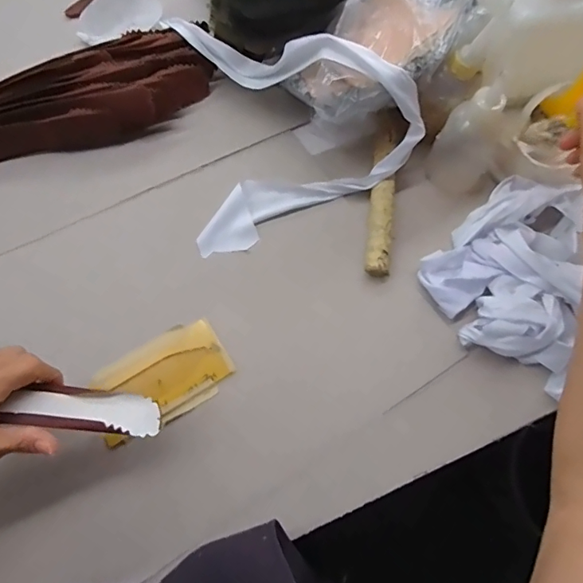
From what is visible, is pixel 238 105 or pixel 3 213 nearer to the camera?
pixel 3 213

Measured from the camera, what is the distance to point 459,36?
44.7 centimetres

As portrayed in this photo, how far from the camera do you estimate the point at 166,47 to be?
1.818 feet

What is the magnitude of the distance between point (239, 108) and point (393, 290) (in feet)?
0.976

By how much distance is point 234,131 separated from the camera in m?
0.562

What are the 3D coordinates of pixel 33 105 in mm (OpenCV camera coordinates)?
(-293, -212, 517)

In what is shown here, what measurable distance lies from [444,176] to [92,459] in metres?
0.481

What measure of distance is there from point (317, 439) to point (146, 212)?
12.50 inches

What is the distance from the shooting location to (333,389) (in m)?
0.460

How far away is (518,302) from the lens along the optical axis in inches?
17.75

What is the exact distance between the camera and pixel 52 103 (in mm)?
516

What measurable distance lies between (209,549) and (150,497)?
0.086 m

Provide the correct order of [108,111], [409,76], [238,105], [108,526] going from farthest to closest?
[238,105] > [108,111] > [409,76] > [108,526]

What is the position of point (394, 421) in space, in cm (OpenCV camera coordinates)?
(10.0, 12.6, 44.5)

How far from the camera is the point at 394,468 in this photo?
429 millimetres

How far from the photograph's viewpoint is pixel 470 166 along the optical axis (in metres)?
0.514

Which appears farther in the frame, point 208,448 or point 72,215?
point 72,215

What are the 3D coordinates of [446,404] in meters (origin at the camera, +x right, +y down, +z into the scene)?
(0.153, 0.112, 0.452)

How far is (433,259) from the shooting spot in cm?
49.3

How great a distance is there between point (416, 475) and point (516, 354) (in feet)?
0.507

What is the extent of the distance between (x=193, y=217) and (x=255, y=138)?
12.7 cm

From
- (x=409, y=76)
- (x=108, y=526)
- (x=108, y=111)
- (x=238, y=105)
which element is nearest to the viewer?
(x=108, y=526)
